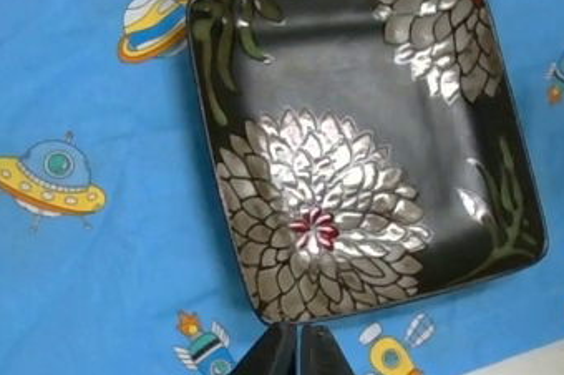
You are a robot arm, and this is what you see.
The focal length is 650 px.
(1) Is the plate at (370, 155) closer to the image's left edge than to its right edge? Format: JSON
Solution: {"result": "no"}
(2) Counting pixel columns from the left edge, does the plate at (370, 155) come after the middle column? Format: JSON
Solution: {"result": "yes"}
